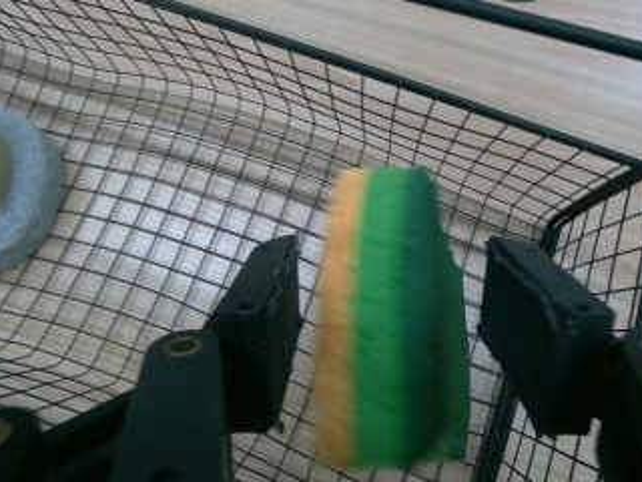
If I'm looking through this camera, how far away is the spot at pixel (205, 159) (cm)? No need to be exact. The z-distance from the camera to the spot at pixel (205, 159) is 22 centimetres.
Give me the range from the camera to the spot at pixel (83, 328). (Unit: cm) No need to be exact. From the lens, the spot at pixel (83, 328) is about 20 centimetres away.
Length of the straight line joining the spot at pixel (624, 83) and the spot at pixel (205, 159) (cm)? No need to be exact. The straight-line distance between the spot at pixel (624, 83) and the spot at pixel (205, 159) is 22 centimetres.
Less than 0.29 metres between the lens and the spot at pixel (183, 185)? Yes.
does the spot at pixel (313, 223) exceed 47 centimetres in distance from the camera No.
